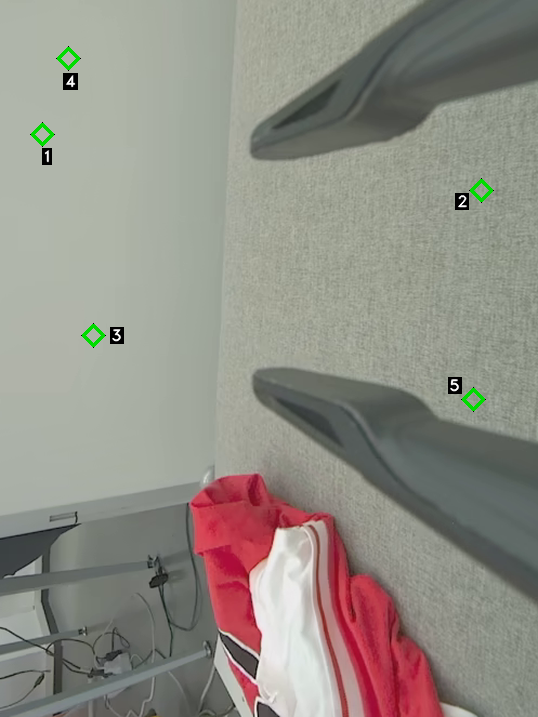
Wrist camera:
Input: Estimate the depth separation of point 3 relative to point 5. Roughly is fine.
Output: 39 centimetres.
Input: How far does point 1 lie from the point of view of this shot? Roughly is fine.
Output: 55 centimetres.
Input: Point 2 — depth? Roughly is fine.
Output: 24 centimetres.
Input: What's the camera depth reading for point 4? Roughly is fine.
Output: 55 centimetres.
